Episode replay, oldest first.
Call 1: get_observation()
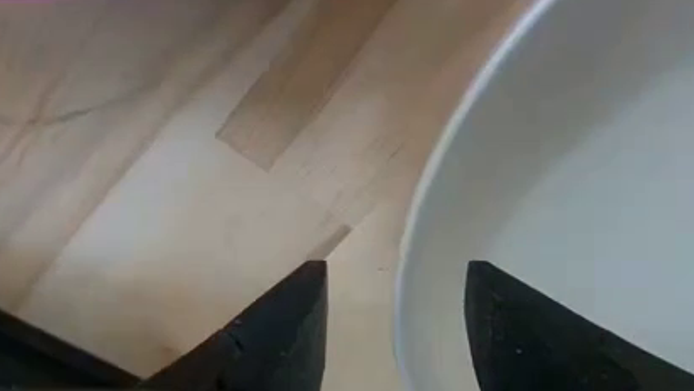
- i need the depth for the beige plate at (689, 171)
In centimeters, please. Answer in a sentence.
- The picture puts the beige plate at (689, 171) at a depth of 14.3 centimeters.
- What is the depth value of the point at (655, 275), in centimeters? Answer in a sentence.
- The distance from the camera to the point at (655, 275) comes out to 16.0 centimeters.
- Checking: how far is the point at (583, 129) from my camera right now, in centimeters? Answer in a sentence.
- Measured from the camera, the point at (583, 129) is 13.3 centimeters away.
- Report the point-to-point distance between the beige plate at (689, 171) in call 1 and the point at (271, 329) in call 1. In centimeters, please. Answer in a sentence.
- The vector from the beige plate at (689, 171) in call 1 to the point at (271, 329) in call 1 has a length of 12.4 centimeters.
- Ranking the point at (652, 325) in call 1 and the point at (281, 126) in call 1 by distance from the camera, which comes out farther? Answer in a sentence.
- Comparing the point at (281, 126) in call 1 and the point at (652, 325) in call 1, the more distant object is the point at (652, 325) in call 1.
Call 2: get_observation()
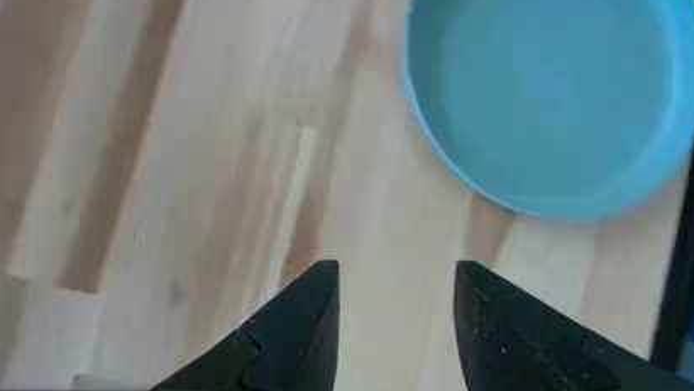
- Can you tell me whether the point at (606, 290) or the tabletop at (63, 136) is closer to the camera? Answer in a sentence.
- The nearer to the camera, of the point at (606, 290) and the tabletop at (63, 136), is the tabletop at (63, 136).
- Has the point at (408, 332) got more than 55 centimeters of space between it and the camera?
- no
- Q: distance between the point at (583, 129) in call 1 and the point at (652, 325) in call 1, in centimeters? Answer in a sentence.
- The Euclidean distance from the point at (583, 129) in call 1 to the point at (652, 325) in call 1 measures 7.8 centimeters.
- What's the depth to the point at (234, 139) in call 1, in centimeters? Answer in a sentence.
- The distance from the camera to the point at (234, 139) in call 1 is 13.5 centimeters.
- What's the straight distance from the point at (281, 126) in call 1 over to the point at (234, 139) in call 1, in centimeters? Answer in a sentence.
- The point at (281, 126) in call 1 and the point at (234, 139) in call 1 sit about 1.2 centimeters from each other.
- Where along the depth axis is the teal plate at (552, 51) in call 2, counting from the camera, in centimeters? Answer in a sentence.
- From the lens, the teal plate at (552, 51) in call 2 is about 32.2 centimeters away.
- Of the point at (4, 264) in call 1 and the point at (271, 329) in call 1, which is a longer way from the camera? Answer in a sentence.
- In terms of distance to the camera, between the point at (4, 264) in call 1 and the point at (271, 329) in call 1 the larger belongs to the point at (4, 264) in call 1.
